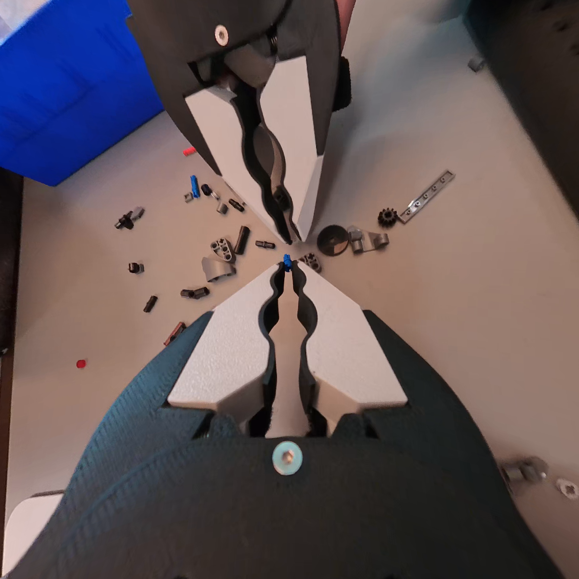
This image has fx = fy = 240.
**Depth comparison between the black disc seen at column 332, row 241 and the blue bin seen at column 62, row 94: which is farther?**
the blue bin

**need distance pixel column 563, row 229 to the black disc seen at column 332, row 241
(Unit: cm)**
14.2 centimetres

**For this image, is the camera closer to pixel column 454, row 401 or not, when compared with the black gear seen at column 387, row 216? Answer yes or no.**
yes

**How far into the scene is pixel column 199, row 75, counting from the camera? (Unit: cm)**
12.0 centimetres

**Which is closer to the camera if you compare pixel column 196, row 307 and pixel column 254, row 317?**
pixel column 254, row 317

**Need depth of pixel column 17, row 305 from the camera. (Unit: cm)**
27.7 centimetres

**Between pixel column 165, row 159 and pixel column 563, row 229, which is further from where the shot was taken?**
pixel column 165, row 159

